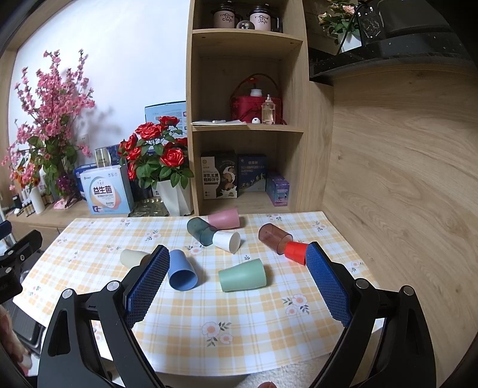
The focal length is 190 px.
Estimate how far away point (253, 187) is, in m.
1.006
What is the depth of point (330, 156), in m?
0.664
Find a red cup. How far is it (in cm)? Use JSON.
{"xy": [295, 252], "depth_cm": 48.0}
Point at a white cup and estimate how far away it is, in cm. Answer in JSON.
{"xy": [228, 241], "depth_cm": 51.4}
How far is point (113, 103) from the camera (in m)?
0.807
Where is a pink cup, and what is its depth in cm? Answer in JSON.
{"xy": [225, 218], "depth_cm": 63.1}
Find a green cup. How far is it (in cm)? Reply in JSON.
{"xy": [243, 278], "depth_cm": 38.9}
